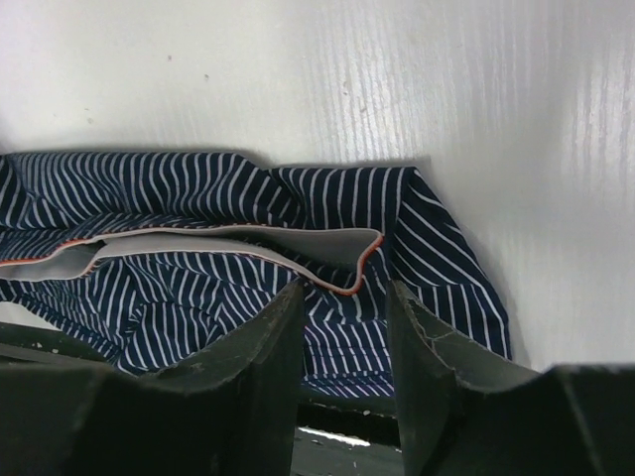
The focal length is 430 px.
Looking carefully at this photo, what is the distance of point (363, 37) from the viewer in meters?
0.156

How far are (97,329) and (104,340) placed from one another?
13 millimetres

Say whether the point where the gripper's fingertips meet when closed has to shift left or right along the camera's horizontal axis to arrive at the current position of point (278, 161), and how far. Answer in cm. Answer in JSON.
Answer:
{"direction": "left", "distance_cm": 2.7}

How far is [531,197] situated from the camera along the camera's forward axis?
15.3cm

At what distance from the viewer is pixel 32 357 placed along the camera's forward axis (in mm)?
412

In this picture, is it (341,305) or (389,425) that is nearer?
(341,305)

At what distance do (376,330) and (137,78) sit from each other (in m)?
0.166

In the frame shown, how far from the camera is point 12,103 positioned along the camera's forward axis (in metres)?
0.261

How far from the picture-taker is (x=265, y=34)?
0.173m

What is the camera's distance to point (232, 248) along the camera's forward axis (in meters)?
0.194

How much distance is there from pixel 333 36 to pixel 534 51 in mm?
71

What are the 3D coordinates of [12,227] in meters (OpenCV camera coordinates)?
(-0.186, -0.006, 0.274)

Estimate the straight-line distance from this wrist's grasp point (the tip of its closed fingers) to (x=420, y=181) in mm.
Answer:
53

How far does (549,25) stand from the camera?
129 mm

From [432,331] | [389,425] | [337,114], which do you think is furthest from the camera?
[389,425]

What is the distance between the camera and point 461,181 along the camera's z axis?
0.162 metres

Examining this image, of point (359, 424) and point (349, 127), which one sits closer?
point (349, 127)

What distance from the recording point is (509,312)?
0.574ft

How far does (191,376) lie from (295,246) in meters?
0.125

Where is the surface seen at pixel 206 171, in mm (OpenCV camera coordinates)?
(-52, -32, 207)

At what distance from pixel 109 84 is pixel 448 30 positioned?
0.551ft

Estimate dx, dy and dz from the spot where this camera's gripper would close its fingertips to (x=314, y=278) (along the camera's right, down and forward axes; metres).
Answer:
(-0.011, 0.001, 0.044)

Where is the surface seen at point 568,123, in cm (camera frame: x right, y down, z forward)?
(8.4, -3.9, 13.8)

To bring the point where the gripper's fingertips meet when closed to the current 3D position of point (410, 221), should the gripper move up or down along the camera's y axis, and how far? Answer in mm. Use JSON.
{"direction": "up", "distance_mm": 24}

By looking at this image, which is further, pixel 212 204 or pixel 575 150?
pixel 212 204

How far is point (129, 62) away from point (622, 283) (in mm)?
233

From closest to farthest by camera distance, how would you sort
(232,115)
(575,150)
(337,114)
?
1. (575,150)
2. (337,114)
3. (232,115)
